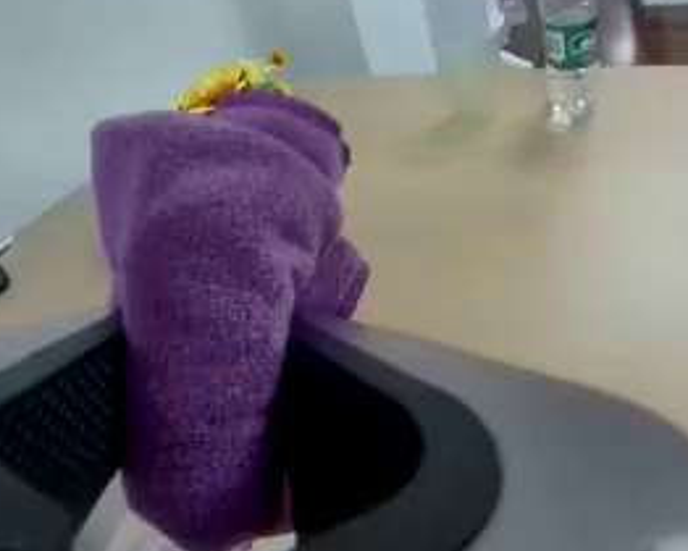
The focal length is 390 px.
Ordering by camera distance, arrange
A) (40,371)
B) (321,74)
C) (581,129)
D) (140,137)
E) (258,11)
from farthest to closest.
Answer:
(321,74) → (258,11) → (581,129) → (140,137) → (40,371)

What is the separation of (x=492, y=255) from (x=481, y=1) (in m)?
1.509

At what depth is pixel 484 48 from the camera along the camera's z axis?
45.4 centimetres

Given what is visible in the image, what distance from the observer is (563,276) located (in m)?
0.341

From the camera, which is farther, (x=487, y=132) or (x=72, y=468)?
(x=487, y=132)

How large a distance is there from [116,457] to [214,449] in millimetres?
32

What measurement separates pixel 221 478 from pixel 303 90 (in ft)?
2.557

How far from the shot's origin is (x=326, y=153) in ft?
0.339

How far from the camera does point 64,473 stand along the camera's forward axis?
0.241 ft

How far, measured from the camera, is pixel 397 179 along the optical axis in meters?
0.480

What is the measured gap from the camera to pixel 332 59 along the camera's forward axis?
1080 mm

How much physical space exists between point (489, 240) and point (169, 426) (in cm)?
35.3

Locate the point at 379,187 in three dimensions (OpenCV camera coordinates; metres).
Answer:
(0.044, -0.102, 0.481)

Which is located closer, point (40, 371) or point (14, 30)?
point (40, 371)

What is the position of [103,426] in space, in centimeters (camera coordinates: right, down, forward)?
(-5.2, 4.0, 8.6)

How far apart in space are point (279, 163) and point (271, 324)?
3.7 centimetres

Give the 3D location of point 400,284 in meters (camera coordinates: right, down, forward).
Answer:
(0.050, 0.009, 0.380)

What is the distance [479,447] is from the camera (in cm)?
6.5

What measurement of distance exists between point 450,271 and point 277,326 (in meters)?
0.305

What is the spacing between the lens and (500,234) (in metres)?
0.388

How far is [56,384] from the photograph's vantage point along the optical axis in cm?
6.6

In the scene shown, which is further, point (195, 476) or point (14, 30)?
point (14, 30)

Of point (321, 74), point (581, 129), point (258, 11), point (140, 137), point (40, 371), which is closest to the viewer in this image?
point (40, 371)
